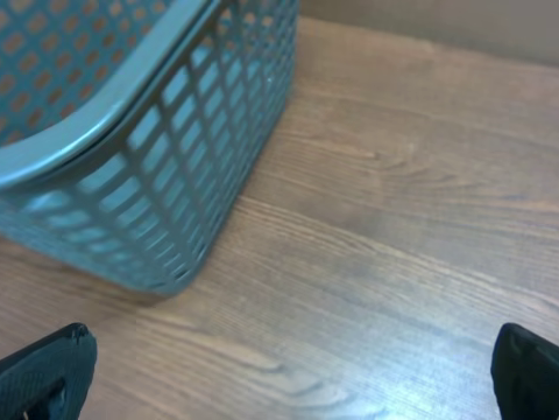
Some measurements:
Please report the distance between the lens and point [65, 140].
164 millimetres.
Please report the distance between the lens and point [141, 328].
390 millimetres.
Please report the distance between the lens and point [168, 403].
352 millimetres.
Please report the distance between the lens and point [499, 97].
530 millimetres.
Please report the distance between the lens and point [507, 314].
373 millimetres.
